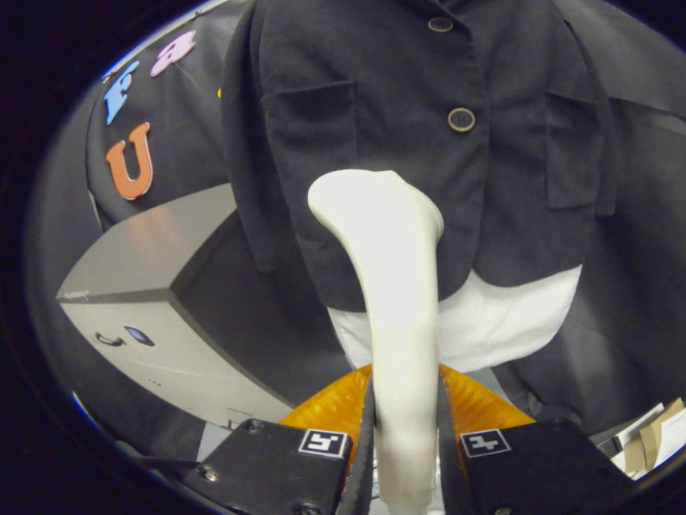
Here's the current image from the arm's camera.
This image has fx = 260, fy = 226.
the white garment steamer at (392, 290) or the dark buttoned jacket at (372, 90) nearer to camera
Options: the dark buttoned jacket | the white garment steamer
the white garment steamer
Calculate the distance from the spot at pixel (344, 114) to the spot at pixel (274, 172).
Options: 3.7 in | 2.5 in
3.7 in
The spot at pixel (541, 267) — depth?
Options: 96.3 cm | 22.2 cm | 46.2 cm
22.2 cm
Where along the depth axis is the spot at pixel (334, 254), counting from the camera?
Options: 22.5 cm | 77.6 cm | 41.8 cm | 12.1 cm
22.5 cm
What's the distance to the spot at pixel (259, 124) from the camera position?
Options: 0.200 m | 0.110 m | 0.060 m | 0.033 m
0.200 m
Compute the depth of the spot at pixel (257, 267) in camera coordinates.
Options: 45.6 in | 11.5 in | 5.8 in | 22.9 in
11.5 in
